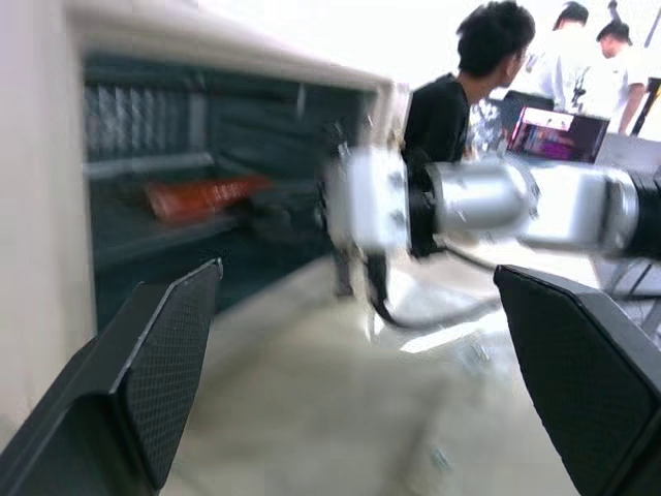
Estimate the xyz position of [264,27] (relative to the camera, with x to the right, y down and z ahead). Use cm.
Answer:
(-2.7, -9.2, 16.7)

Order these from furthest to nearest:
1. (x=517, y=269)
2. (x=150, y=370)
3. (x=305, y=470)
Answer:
(x=305, y=470)
(x=517, y=269)
(x=150, y=370)

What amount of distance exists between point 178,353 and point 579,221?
10.44 inches

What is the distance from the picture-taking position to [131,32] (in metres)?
0.12

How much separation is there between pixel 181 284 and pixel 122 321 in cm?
1.3

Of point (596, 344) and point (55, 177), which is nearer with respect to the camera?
point (596, 344)

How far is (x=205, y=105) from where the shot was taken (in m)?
0.45

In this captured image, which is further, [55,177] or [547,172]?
[547,172]

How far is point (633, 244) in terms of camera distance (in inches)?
9.97

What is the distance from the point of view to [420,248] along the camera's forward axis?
263mm

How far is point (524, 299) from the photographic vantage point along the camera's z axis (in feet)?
0.29

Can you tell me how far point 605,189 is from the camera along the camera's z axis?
254 mm

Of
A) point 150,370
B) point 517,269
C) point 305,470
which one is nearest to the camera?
point 150,370

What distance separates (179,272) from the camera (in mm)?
83

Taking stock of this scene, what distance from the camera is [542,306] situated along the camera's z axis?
0.269 ft

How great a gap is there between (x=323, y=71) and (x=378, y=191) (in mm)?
71

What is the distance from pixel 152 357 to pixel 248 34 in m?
0.14

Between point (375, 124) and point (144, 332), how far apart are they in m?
0.30

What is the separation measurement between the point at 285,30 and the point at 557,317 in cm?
16.3

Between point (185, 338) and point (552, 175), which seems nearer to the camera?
point (185, 338)

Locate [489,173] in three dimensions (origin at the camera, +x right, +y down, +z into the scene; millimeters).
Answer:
(99, -47, 250)

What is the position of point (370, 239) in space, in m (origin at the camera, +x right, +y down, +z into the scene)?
(0.022, -0.005, 0.223)

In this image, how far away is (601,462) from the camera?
0.212 feet
